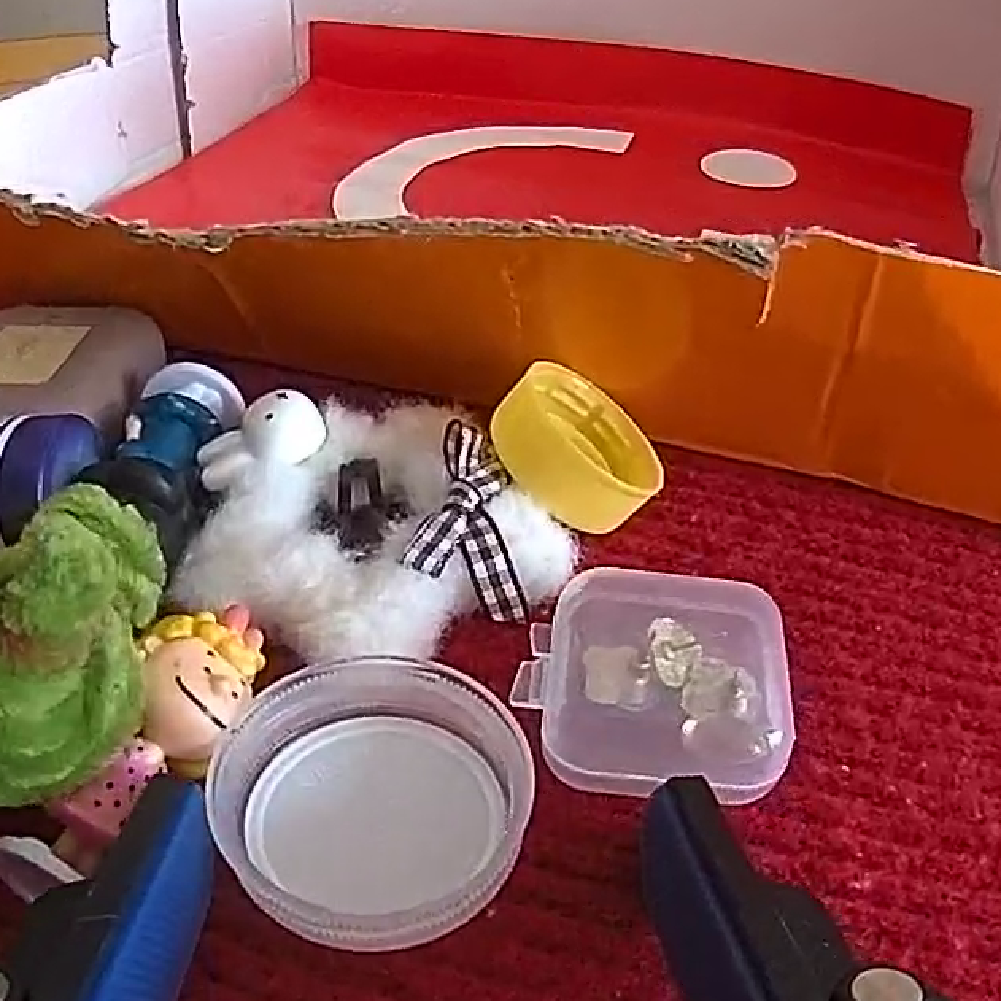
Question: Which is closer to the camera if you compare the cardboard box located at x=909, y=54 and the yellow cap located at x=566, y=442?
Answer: The yellow cap

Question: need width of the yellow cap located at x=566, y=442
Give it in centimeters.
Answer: 2.9 centimeters

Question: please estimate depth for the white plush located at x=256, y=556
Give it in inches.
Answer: 5.9 inches

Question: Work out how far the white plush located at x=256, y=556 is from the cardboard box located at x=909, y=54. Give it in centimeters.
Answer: 28.8 centimeters

